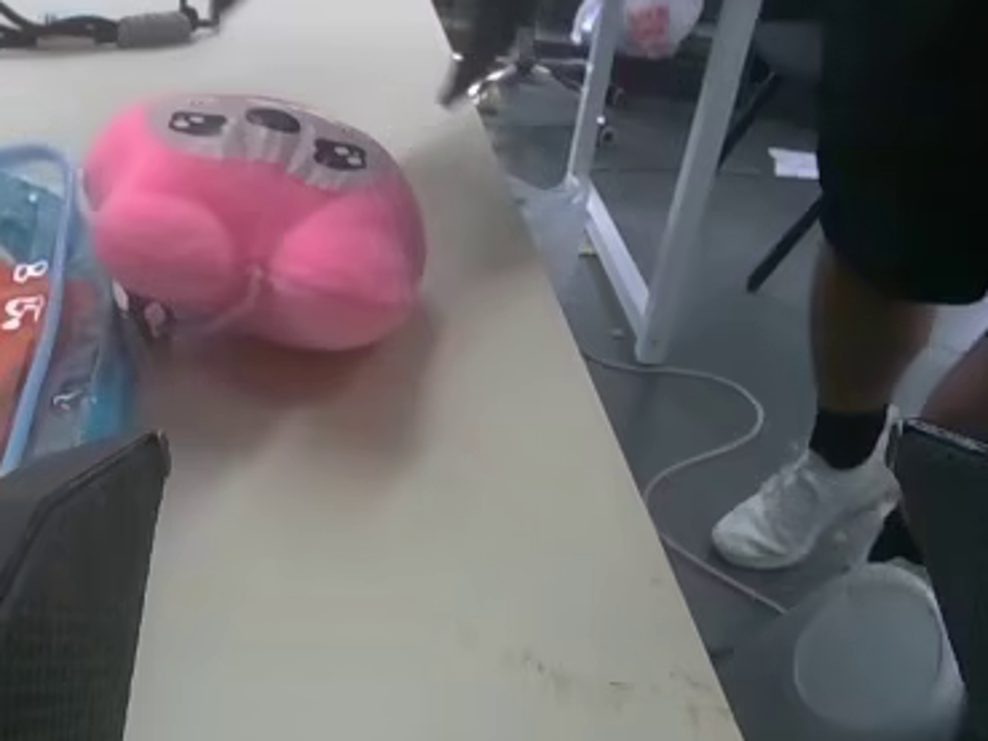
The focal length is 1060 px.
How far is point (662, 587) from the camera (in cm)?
23.7
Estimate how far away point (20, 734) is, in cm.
6.6
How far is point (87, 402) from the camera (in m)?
0.247
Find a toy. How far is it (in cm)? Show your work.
Pixel: (255, 215)
Endpoints: (87, 181), (423, 252)
Size in pixels = sqrt((423 - 87)**2 + (252 - 181)**2) = 343 px
Actual size ~ 8.6 cm
Depth = focal length * actual size / size in pixels = 1060 * 8.6 / 343 = 26.6 cm
